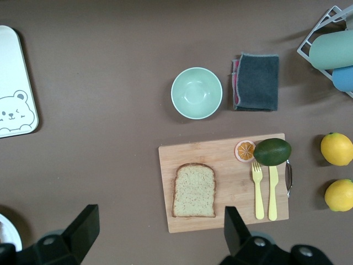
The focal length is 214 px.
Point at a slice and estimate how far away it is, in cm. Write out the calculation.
Pixel: (194, 190)
Edges: (194, 163), (194, 216)
Size in the image = 216 − 163 = 53 px
Real size ≈ 14.6 cm
Depth = focal length × real size ÷ size in the image = 214 × 14.6 ÷ 53 = 59.0 cm
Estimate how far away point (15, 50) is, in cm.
52.9
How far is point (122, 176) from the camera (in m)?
0.570
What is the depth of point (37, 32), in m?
0.531
